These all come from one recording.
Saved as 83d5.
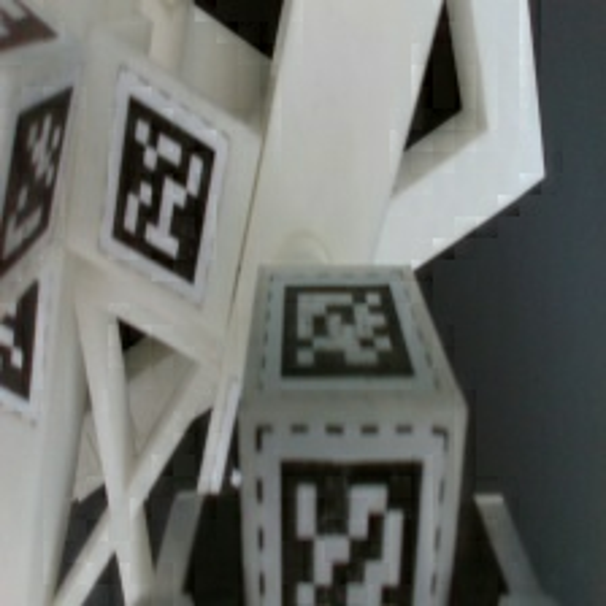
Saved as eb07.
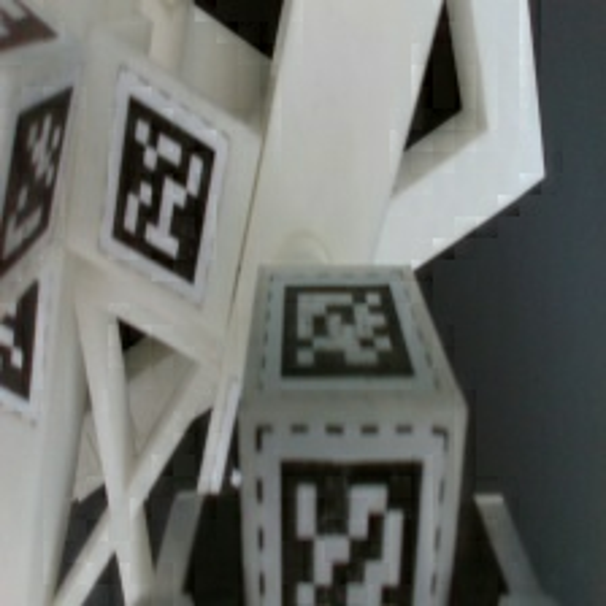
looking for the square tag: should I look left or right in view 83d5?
left
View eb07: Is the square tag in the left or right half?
left
